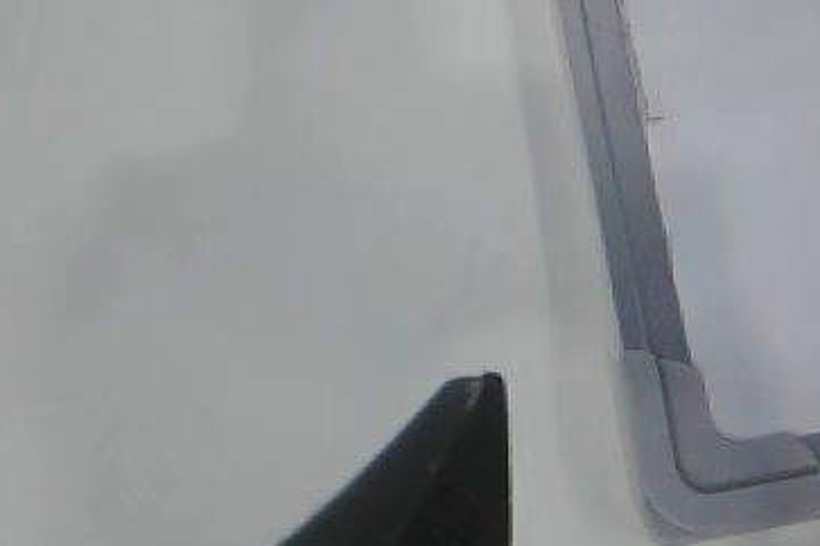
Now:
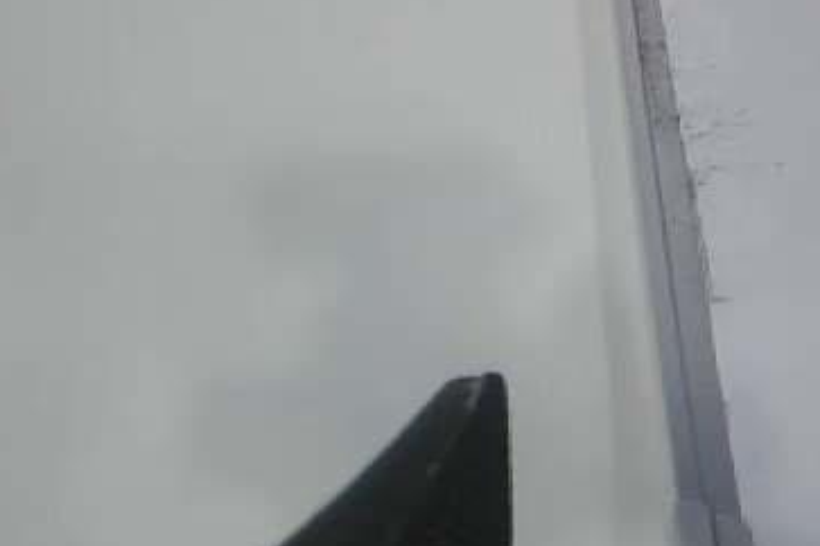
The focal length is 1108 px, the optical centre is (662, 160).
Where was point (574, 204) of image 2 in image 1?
[483, 11]
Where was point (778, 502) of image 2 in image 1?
[729, 340]
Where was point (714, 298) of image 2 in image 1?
[650, 117]
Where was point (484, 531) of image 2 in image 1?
on the gripper
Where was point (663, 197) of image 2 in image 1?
out of view
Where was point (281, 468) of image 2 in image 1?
[177, 335]
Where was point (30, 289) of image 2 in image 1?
out of view
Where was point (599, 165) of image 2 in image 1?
out of view
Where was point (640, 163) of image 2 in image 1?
out of view
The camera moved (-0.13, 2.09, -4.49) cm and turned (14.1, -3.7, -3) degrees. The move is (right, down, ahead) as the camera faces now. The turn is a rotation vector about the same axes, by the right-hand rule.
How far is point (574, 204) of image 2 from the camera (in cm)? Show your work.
Same point in image 1: (483, 11)
Lens distortion: small
Without the rotation = (483, 11) rotated by (-14.1, 3.7, 3) degrees = (557, 278)
Parallax in y = 278 - 204 = 74 px
Pixels from centre = 278 - 160 = 118 px
Depth = (focal length * move down - pixels from centre * move ahead) / parallax = (1108 * 2.09 - 118 * (-4.49)) / 74 = (2315.72 - (-529.82)) / 74 = 2845.54 / 74 = 38.5 cm
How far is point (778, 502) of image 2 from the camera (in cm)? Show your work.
Same point in image 1: (729, 340)
Lens distortion: small
Without the rotation = (729, 340) rotated by (-14.1, 3.7, 3) degrees = (791, 645)
Parallax in y = 645 - 502 = 143 px
Pixels from centre = 645 - 160 = 485 px
Depth = (focal length * move down - pixels from centre * move ahead) / parallax = (1108 * 2.09 - 485 * (-4.49)) / 143 = (2315.72 - (-2177.65)) / 143 = 4493.37 / 143 = 31.4 cm
